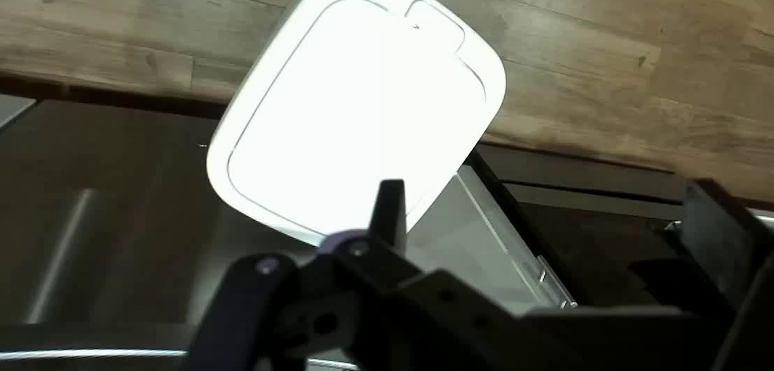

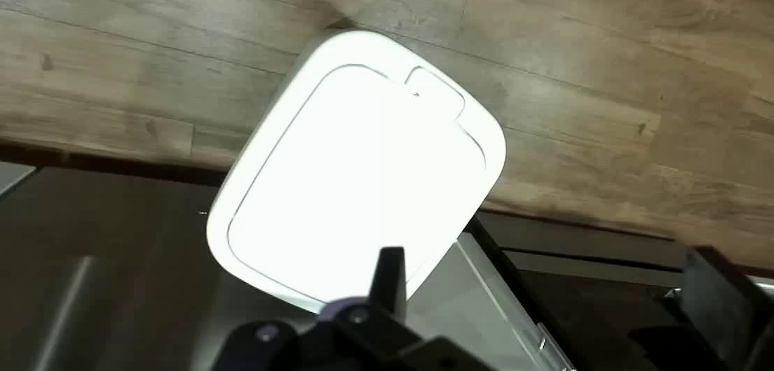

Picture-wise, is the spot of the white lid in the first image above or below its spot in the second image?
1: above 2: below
1
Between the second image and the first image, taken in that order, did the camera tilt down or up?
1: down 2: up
1
